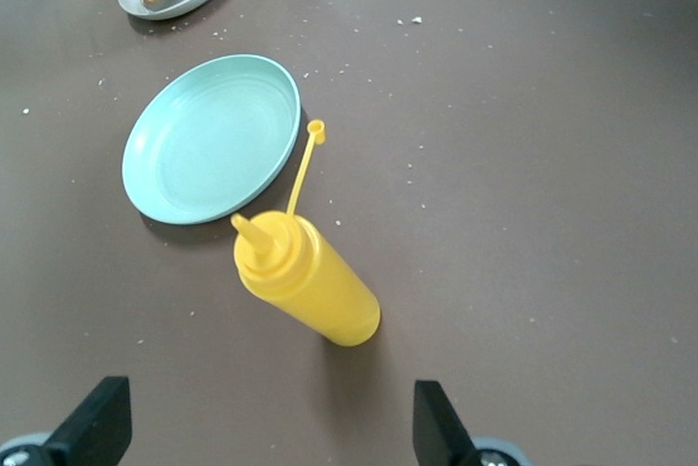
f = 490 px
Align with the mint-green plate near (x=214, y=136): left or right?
left
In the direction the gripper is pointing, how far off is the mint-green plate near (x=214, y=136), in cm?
35.2 centimeters
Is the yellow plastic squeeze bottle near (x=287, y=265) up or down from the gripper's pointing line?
up
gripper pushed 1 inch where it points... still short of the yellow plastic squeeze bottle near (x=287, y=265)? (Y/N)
Y
